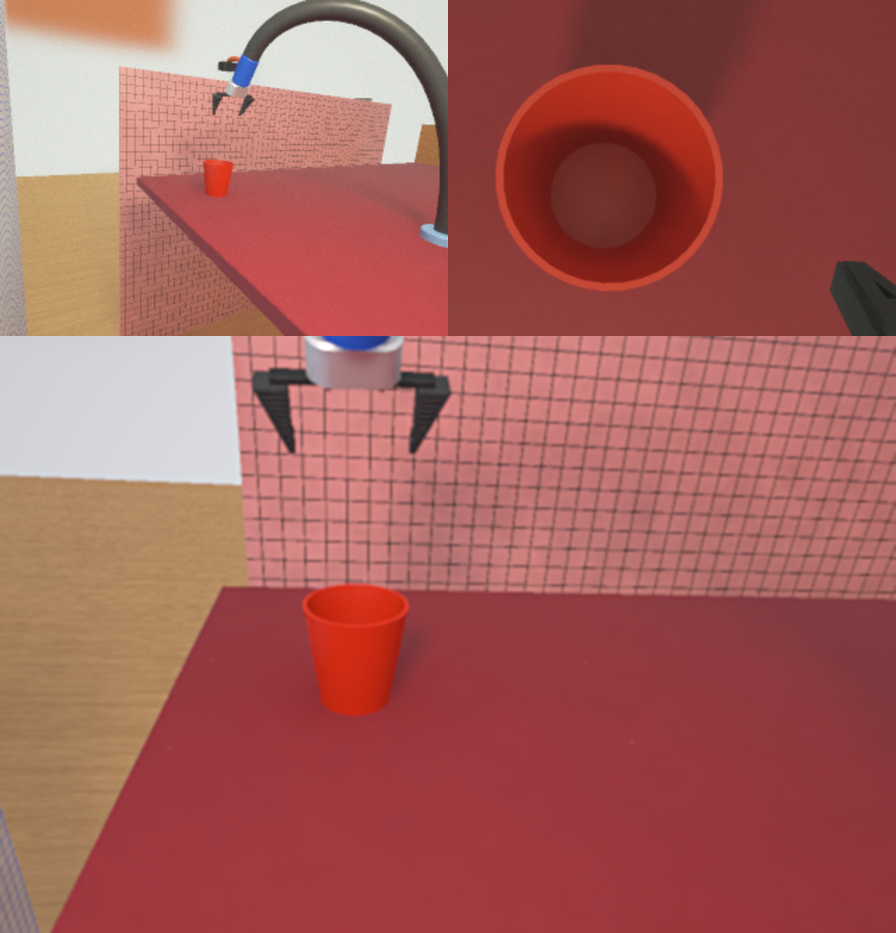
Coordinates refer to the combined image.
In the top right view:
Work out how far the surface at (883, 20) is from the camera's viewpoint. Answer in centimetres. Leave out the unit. 37.9
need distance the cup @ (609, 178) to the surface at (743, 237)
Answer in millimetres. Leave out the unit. 82
